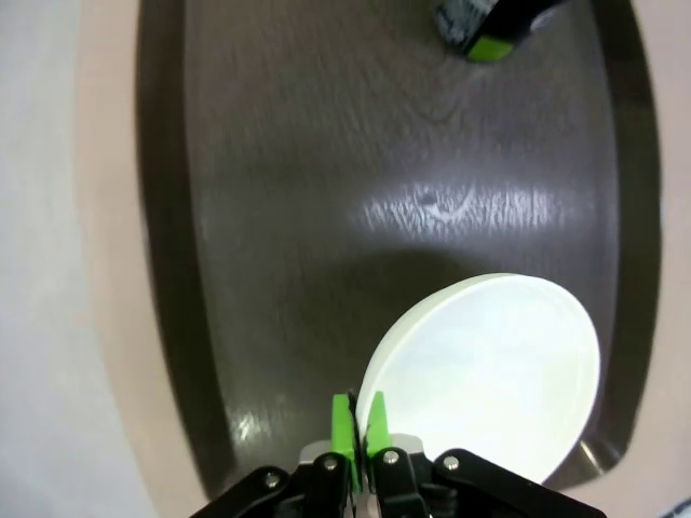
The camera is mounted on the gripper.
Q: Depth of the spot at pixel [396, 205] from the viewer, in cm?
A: It's about 19.7 centimetres away.
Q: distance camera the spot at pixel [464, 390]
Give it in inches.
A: It's about 6.5 inches away.
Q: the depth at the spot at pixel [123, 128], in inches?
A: Its depth is about 6.9 inches.
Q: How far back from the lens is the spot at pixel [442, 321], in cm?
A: It's about 15.8 centimetres away.
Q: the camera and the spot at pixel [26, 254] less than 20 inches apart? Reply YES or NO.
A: YES.
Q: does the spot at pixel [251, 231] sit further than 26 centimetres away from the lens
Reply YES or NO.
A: NO.
